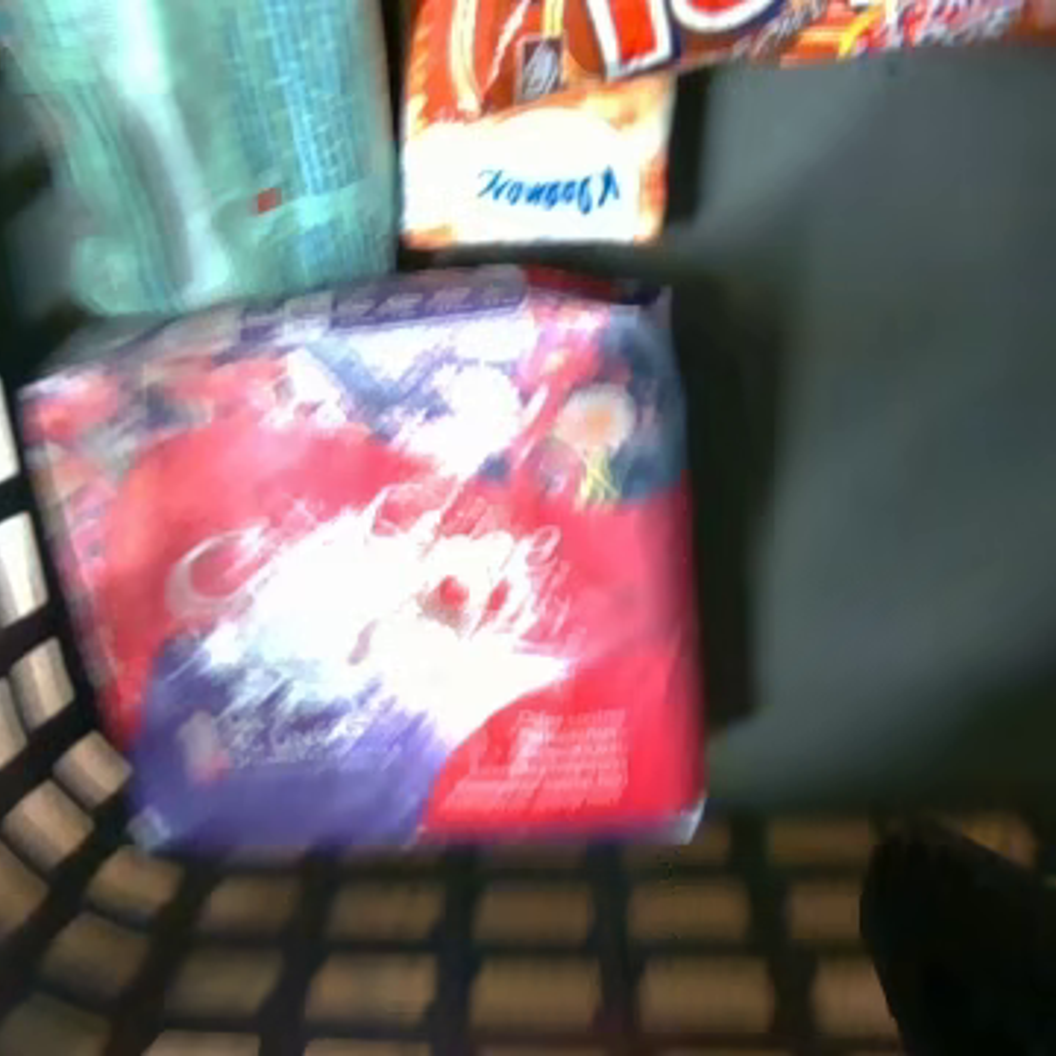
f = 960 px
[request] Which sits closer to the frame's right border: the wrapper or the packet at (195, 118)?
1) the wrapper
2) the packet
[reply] 1) the wrapper
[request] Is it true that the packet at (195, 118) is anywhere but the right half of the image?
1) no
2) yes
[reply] 2) yes
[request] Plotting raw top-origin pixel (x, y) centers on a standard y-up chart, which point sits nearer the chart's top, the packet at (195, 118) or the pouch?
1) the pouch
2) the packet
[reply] 1) the pouch
